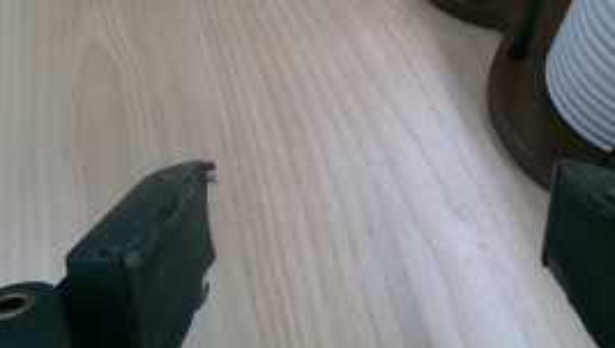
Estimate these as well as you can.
camera to the point at (x=300, y=298) distance pls
A) 6.5 centimeters B) 9.1 centimeters C) 18.0 centimeters D) 12.8 centimeters
C
What's the depth of the point at (x=201, y=185) in this frame?
A) 4.7 centimeters B) 9.7 centimeters
B
What is the Euclidean distance between the point at (x=201, y=185) and the point at (x=54, y=97)?
A) 17.3 centimeters B) 34.0 centimeters
A
Is the point at (x=583, y=130) further back in the scene than the point at (x=323, y=93)?
A) No B) Yes
A
Of the point at (x=436, y=197) and the point at (x=54, y=97), which is a longer way from the camera?
A) the point at (x=54, y=97) B) the point at (x=436, y=197)
A
Depth of the point at (x=226, y=74) from the viewer?
A) 23.2 centimeters B) 49.5 centimeters
A
